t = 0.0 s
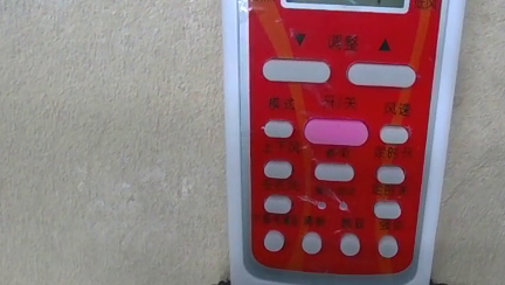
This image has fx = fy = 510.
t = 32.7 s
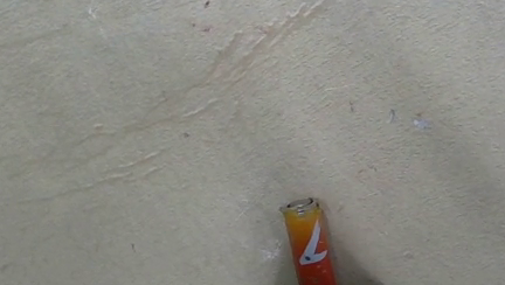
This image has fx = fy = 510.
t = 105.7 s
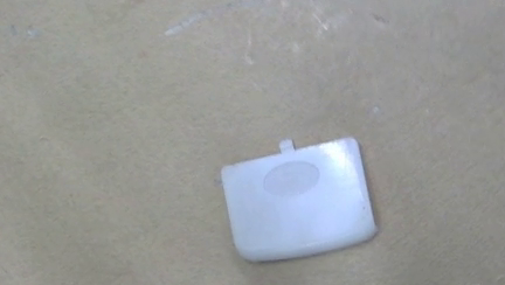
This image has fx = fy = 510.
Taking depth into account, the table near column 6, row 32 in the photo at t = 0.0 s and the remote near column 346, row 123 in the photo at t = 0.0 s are 3.6 inches apart.
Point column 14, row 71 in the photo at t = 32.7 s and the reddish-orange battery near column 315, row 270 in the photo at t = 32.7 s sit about 4.1 inches from each other.
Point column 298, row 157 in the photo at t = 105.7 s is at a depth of 6.8 inches.
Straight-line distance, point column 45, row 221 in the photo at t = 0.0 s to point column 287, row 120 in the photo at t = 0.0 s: 3.3 inches.
